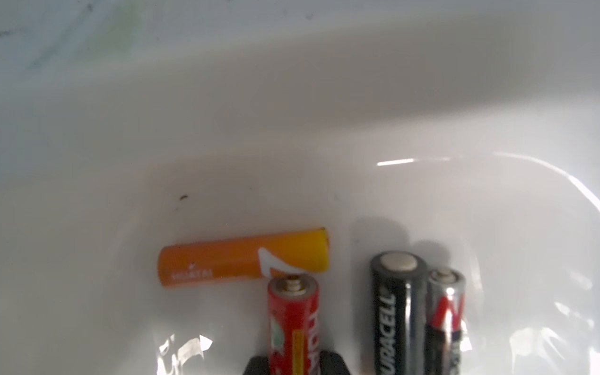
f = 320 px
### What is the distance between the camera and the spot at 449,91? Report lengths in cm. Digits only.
7.4

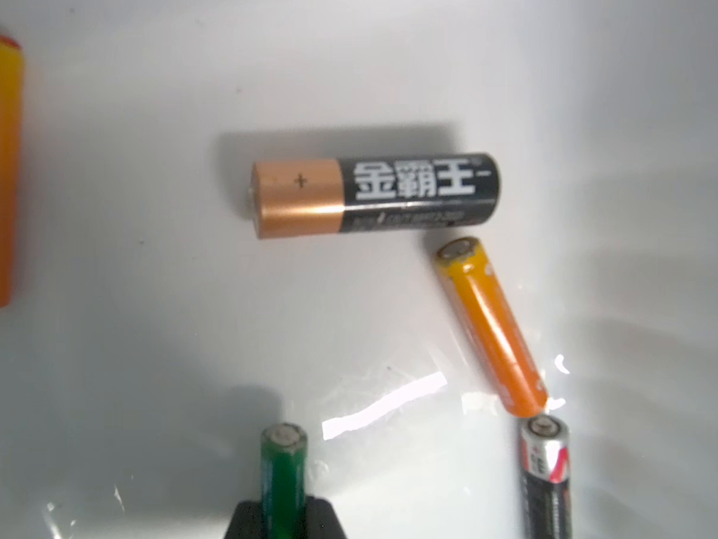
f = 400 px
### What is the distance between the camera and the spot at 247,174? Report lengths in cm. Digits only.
7.5

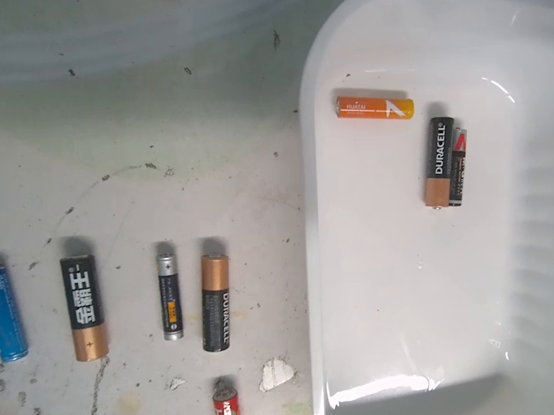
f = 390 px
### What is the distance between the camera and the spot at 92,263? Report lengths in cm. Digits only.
21.4

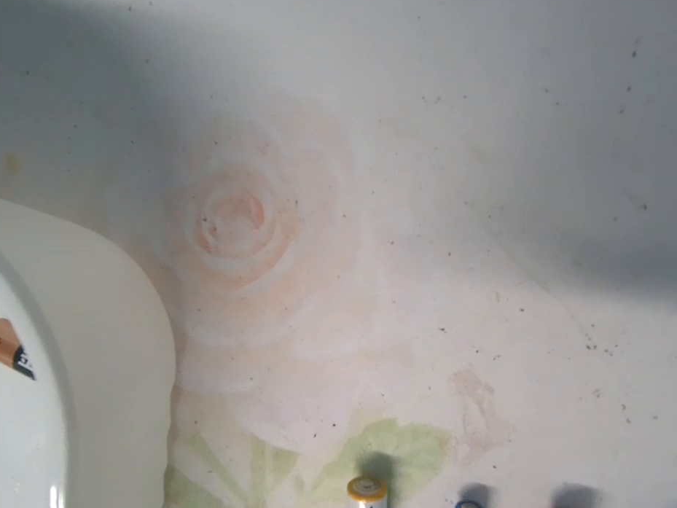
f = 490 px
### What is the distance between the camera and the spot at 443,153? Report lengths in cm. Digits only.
15.4

